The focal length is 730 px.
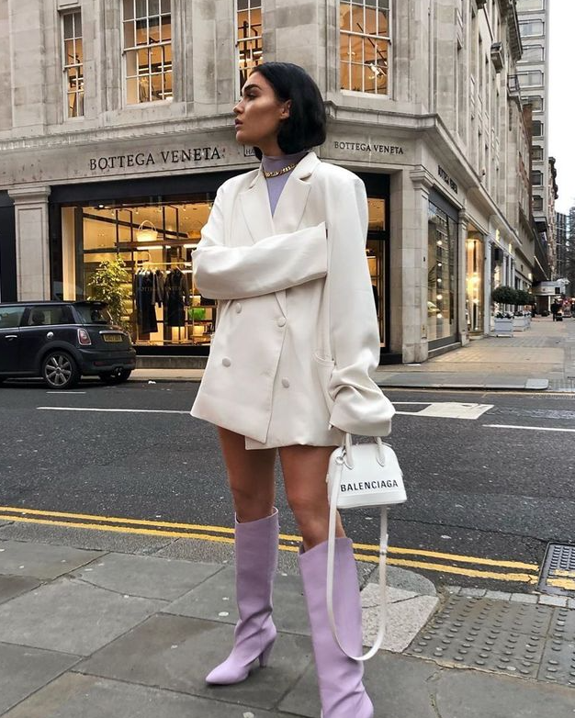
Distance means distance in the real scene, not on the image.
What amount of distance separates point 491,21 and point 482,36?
468 centimetres

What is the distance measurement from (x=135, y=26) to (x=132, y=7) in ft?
1.53

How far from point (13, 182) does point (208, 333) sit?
673 centimetres

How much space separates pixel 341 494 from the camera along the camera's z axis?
2040 millimetres

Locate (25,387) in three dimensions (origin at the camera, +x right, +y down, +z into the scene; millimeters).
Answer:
(-5180, 555, 14444)

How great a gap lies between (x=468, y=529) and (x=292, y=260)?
9.85 feet

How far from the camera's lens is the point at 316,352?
221 cm

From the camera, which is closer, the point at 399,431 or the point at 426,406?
the point at 399,431

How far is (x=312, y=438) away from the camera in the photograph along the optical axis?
217cm

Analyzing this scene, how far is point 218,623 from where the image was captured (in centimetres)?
308

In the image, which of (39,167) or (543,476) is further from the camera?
(39,167)

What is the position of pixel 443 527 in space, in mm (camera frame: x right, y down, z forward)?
(996, 1078, 4655)

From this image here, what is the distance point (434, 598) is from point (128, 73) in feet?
59.2

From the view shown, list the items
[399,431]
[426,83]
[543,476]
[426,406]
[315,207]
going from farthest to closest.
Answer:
[426,83] → [426,406] → [399,431] → [543,476] → [315,207]

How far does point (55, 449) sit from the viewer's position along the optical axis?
7.40 meters

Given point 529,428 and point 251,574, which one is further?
point 529,428

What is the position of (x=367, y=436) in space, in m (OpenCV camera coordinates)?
(0.24, 0.23, 2.17)

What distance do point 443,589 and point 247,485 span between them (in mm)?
1624

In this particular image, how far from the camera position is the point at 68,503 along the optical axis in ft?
17.9

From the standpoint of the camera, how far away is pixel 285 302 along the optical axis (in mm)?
2240

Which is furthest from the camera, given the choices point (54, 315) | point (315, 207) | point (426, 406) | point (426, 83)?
point (426, 83)

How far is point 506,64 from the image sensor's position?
1677 inches

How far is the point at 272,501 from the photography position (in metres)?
2.57
